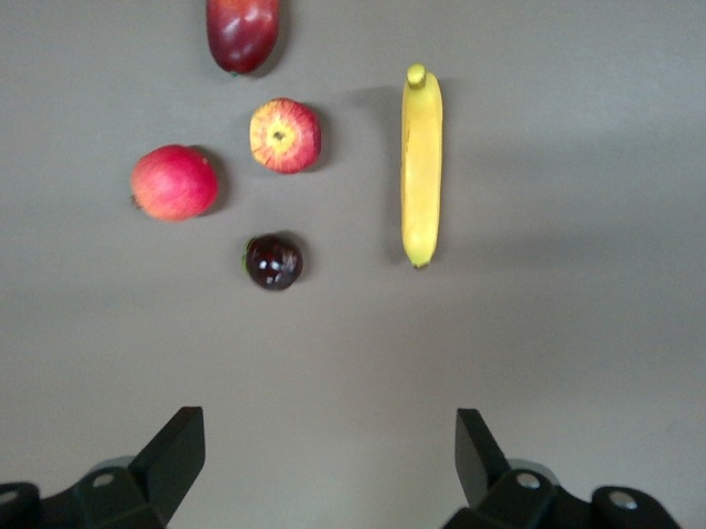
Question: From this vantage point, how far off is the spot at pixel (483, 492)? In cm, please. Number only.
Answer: 11.7

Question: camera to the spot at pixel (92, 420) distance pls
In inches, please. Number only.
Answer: 22.3

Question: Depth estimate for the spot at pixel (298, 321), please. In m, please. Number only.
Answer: 0.510

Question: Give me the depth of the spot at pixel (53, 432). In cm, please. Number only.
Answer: 57.3

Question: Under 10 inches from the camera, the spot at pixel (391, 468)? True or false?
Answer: False

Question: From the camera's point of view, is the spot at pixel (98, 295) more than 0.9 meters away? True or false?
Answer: False

